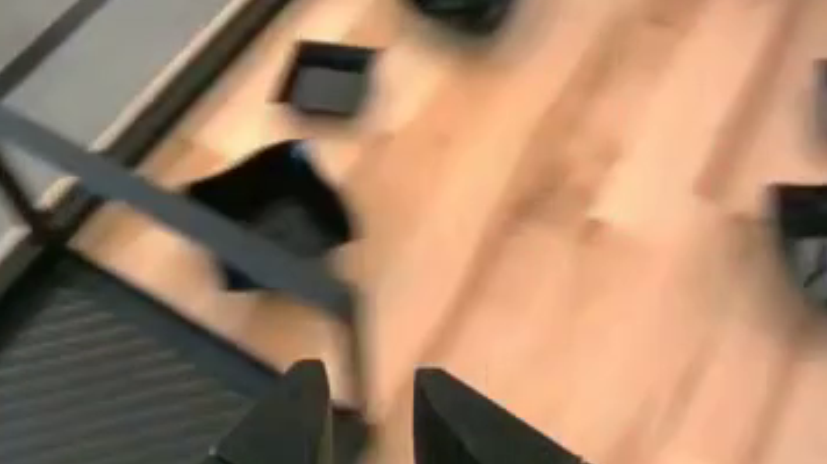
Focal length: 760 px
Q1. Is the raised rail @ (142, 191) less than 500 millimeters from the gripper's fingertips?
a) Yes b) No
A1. a

